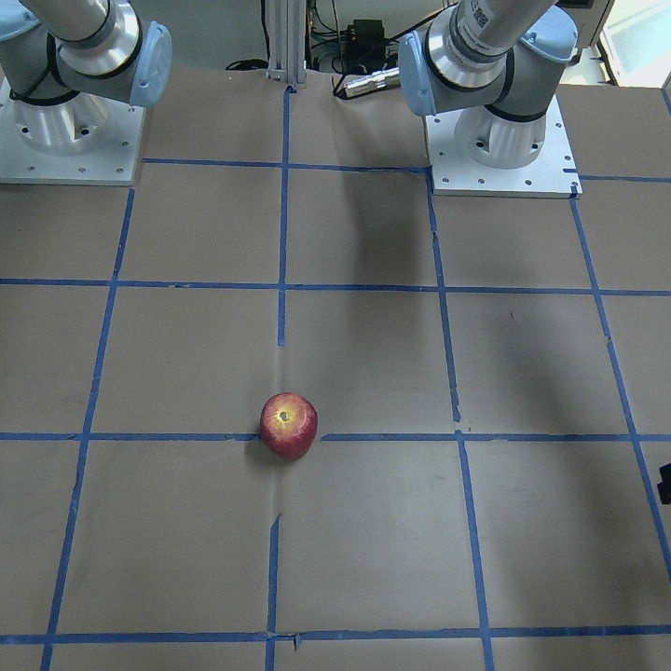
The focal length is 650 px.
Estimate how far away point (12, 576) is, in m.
0.751
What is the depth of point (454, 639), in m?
0.742
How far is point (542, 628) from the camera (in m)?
0.750
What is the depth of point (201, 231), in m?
1.016
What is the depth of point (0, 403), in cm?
86.1
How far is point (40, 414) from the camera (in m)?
0.855
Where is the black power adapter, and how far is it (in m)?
(364, 43), 2.220 m
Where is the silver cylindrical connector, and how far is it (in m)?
(384, 78), 1.174 m
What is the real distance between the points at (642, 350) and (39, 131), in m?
0.985
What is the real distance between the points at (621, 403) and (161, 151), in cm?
82.3
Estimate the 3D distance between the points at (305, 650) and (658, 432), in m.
0.543
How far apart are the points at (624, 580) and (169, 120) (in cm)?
99.5
